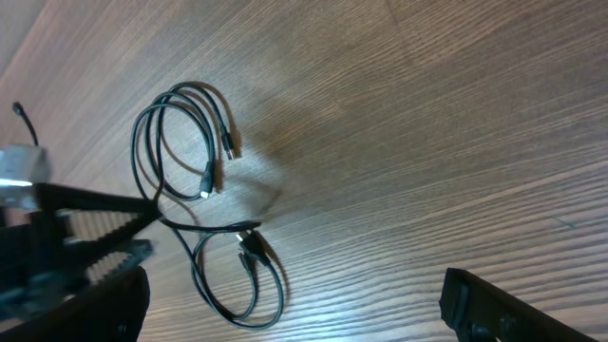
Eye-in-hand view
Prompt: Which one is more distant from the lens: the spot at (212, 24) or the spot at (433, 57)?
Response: The spot at (212, 24)

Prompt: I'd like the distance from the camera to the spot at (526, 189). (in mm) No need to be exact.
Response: Approximately 243 mm

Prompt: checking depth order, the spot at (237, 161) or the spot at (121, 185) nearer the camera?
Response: The spot at (237, 161)

